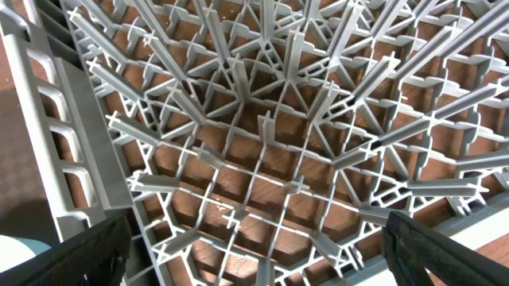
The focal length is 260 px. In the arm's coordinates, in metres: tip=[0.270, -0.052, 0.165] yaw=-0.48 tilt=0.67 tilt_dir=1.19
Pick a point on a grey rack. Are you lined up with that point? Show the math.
Grey rack: at (239, 119)
Going straight down, the gripper lands at: (264, 217)
Offset right in the picture ~ -0.026 m
Offset up in the picture ~ 0.102 m
Picture right, in the arm's axes = (cos(yaw), sin(yaw)) = (cos(-0.48), sin(-0.48)) = (0.887, -0.462)
Picture up, in the arm's axes = (-sin(yaw), cos(yaw)) = (0.462, 0.887)
Move = offset right * picture right + offset up * picture up = -0.026 * (0.887, -0.462) + 0.102 * (0.462, 0.887) = (0.024, 0.102) m
Target = tip + move = (0.270, -0.052) + (0.024, 0.102) = (0.294, 0.050) m
Length of the move = sqrt(0.024**2 + 0.102**2) = 0.105 m
Lined up (within 0.02 m)? 0.105 >= 0.02, so no
